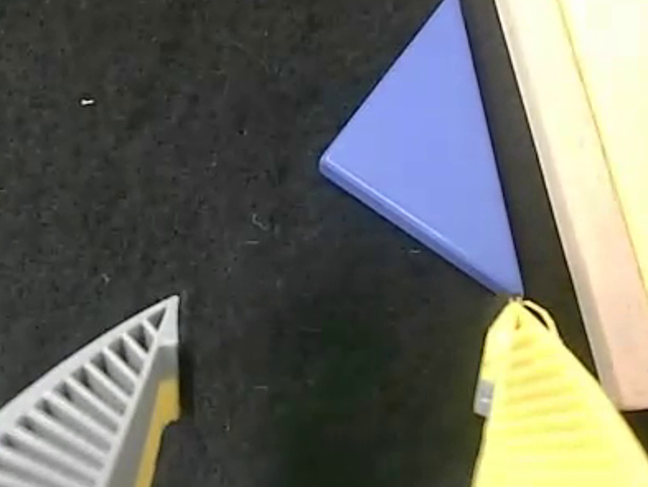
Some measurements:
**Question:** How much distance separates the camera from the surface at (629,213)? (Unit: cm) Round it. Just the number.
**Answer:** 15

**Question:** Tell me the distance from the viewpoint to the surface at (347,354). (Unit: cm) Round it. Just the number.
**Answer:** 15

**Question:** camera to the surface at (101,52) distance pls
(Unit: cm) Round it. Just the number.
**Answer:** 17

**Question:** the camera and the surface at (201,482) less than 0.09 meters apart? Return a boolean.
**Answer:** false

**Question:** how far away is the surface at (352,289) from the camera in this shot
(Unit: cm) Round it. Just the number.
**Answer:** 15

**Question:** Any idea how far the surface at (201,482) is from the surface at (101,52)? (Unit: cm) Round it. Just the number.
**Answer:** 10

